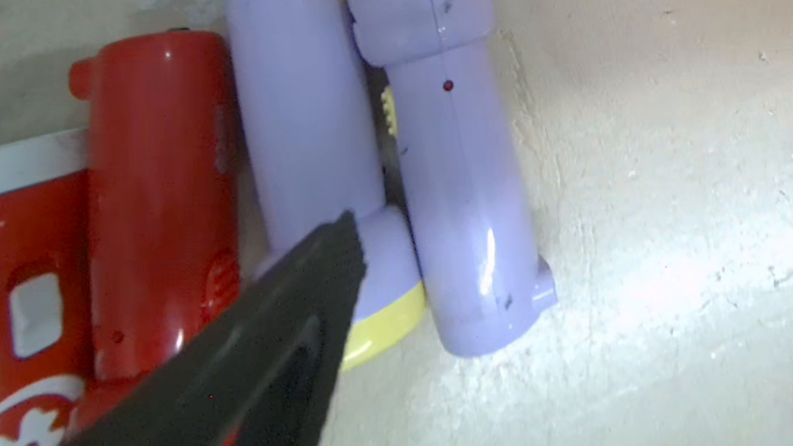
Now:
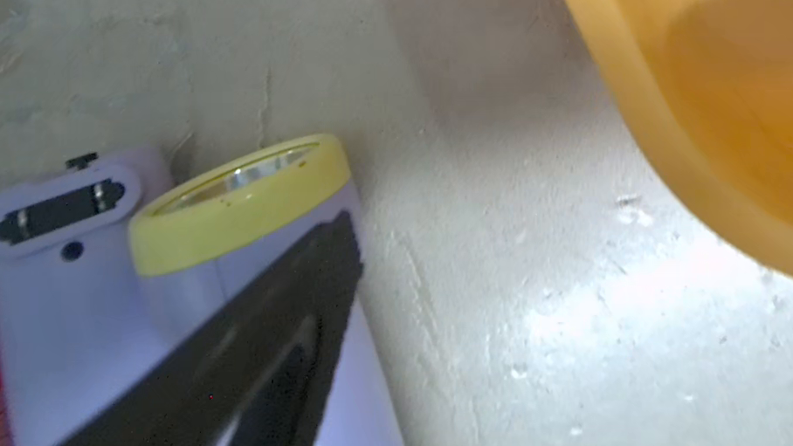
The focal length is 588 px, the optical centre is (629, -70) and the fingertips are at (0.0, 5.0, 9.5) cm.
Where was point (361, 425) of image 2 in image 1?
[489, 142]
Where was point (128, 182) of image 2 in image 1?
out of view
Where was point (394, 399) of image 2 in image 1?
[507, 138]
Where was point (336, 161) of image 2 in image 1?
out of view
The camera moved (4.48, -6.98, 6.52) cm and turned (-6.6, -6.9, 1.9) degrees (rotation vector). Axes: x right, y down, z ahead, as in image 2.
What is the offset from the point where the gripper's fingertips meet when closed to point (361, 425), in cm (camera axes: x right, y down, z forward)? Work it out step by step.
Match in image 1: (489, 142)
Lens distortion: small
Corrected for the turn = (489, 142) rotated by (6.6, 6.9, -1.9) degrees = (571, 68)
Shift in y = 68 - 425 = -357 px
Pixels from centre = 68 - (-70) = 138 px
Depth = (focal length * move down - pixels from centre * move ahead) / shift = (588 * (-6.98) - 138 * 6.52) / (-357) = (-4104.24 - 899.76) / (-357) = -5004 / (-357) = 14.0 cm
Right of the camera ~ -6.4 cm
Down from the camera ~ 11.1 cm
From the fingertips = (right, down, depth) - fingertips = (-6.4, 11.1, 14.0) - (0.0, 5.0, 9.5) = (-6.4, 6.1, 4.5) cm
Between the fingers? no
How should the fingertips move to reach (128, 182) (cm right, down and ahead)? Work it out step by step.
Match in image 1: out of view, so can't triangulate
Depth ~ 13.8 cm
Right of the camera ~ -11.8 cm
Down from the camera ~ 5.6 cm
From the fingertips = (right, down, depth) - fingertips = (-11.8, 5.6, 13.8) - (0.0, 5.0, 9.5) = (-11.8, 0.6, 4.3) cm
Between the fingers? no
